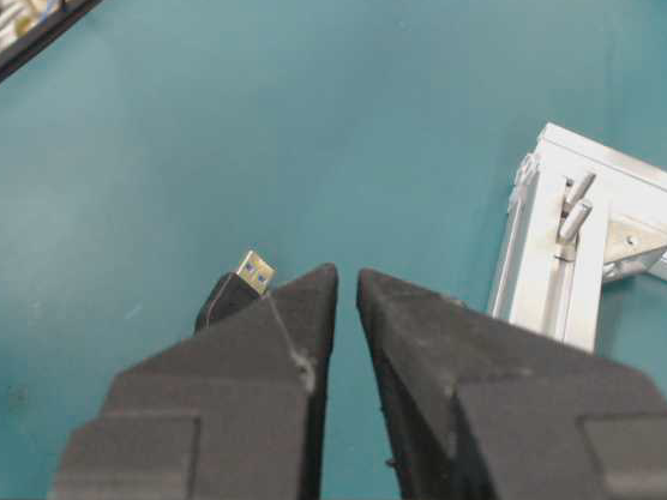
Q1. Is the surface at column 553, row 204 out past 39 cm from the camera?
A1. no

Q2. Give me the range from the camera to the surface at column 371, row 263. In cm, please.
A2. 28.4 cm or so.

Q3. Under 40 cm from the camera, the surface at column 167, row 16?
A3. yes

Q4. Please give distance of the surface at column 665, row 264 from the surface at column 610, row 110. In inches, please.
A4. ~4.0 in

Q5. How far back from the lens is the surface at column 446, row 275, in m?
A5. 0.289 m or so.

